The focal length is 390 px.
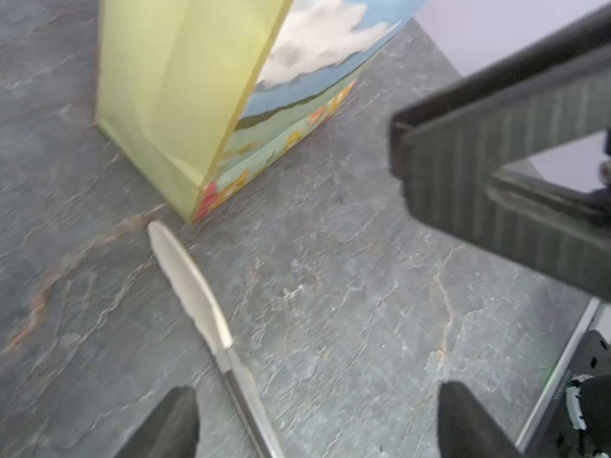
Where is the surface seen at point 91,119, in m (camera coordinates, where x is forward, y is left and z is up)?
(0.305, 0.167, 0.081)

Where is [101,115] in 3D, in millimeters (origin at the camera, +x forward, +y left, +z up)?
(292, 153, 81)

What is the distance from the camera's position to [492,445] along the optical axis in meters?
0.077

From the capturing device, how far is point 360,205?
15.27 inches

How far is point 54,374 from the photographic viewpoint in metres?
0.234

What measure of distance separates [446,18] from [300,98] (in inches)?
19.52

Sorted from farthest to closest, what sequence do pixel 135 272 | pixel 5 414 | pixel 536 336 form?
pixel 536 336
pixel 135 272
pixel 5 414

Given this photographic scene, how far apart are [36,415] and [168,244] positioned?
0.114 m

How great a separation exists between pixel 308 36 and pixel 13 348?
226 mm

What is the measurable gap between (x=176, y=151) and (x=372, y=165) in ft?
0.752

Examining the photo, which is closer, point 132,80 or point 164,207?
point 132,80

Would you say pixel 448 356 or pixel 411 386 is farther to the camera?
pixel 448 356

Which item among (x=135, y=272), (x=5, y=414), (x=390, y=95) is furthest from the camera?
(x=390, y=95)

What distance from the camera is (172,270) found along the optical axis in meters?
0.285

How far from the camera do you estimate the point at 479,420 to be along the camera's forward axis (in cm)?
8.4

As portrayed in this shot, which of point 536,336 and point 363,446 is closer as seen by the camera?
point 363,446

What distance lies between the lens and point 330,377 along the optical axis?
304mm

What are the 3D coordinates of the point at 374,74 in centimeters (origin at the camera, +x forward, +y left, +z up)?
(49.3, -8.9, 18.7)

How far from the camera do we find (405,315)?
356mm

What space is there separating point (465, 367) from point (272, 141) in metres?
0.249

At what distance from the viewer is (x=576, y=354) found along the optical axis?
0.429m

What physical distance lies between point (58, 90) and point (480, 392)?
0.419 m

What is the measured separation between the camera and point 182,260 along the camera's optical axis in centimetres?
28.9
